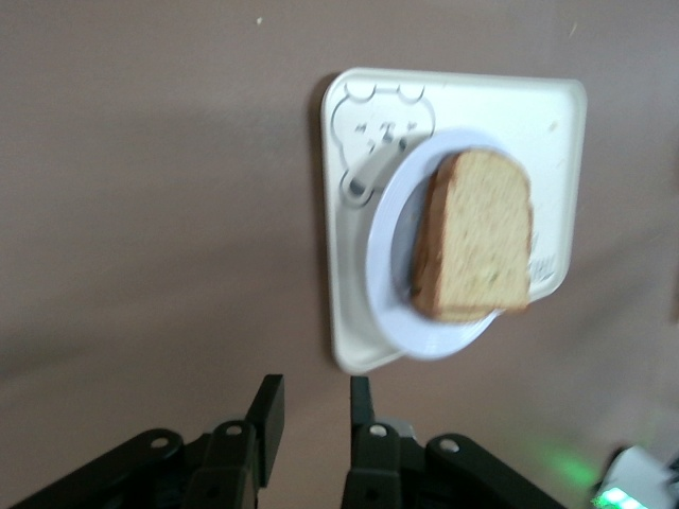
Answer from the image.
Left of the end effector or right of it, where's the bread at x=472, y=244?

Right, no doubt.

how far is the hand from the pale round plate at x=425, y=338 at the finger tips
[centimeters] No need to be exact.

Distance is 26 centimeters.

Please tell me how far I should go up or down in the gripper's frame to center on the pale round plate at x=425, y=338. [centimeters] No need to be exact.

Move the gripper 4 centimeters down.

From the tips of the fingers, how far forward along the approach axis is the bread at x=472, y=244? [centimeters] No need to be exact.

Estimated 20 centimeters.

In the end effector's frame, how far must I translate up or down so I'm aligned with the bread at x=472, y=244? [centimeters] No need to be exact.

You'd move 6 centimeters up.

